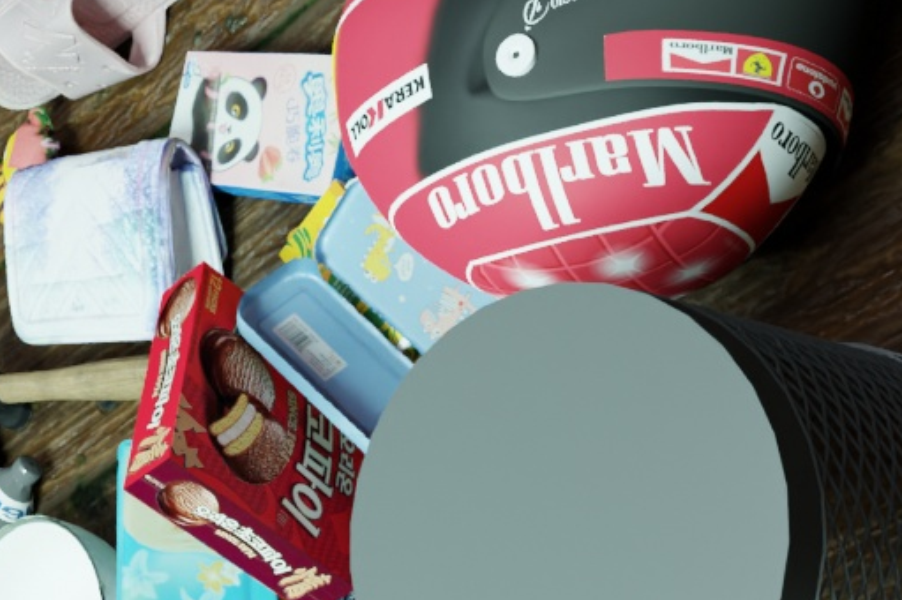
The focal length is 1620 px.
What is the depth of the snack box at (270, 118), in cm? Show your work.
Endpoints: (169, 130), (338, 130)
Real span ≈ 10.7 cm
Span in pixels = 338 - 169 = 169 px
Distance from the camera = focal length · real span / span in pixels = 1620 · 10.7 / 169 = 102.6 cm
